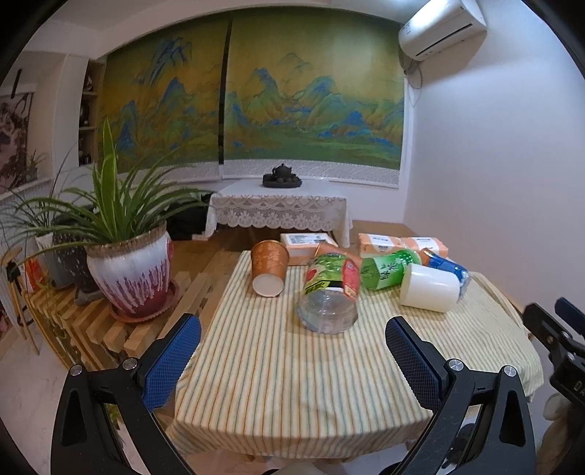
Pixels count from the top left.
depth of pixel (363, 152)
165.5 centimetres
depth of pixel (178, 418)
15.9 centimetres
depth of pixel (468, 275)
33.1 centimetres
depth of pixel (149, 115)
143.8 centimetres
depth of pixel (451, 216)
117.0 centimetres
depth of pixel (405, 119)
150.0 centimetres
